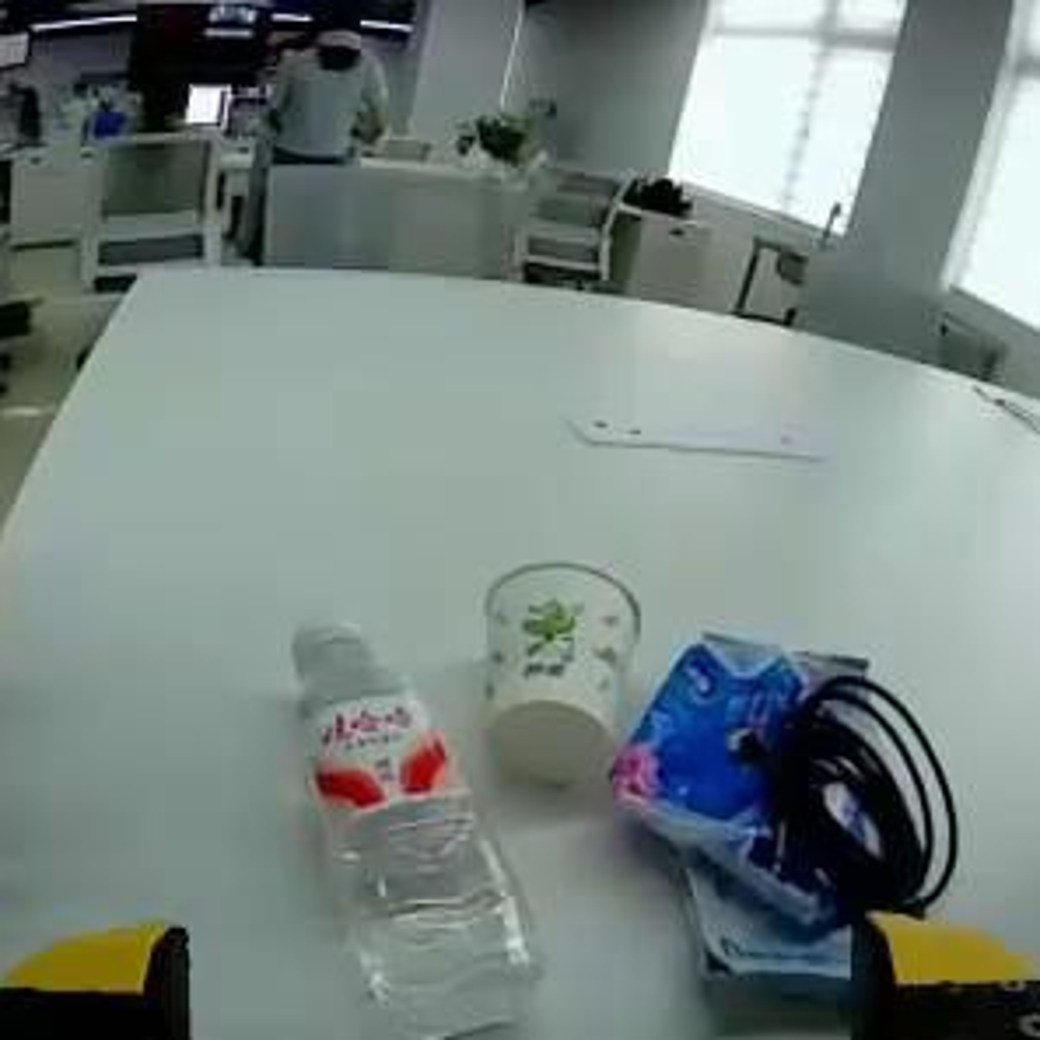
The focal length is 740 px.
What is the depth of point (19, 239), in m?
3.709
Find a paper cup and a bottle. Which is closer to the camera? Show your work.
Paper cup: pixel (558, 618), depth ≈ 31.1 cm
Bottle: pixel (435, 905), depth ≈ 22.1 cm
Compare the depths: 22.1 < 31.1
Closer to the camera: bottle
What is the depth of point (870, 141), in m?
2.692
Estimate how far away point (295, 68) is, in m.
2.060
